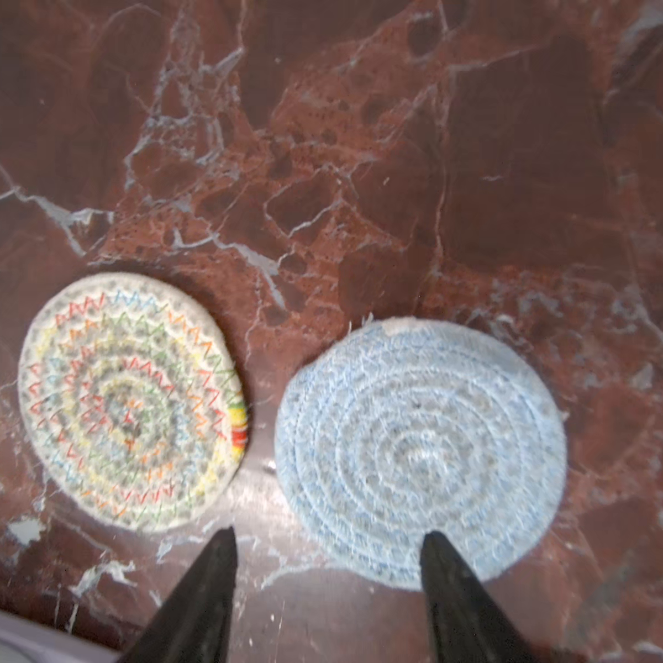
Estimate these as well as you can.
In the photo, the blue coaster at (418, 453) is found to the right of the gripper.
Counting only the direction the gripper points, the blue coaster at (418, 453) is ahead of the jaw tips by 1.8 in.
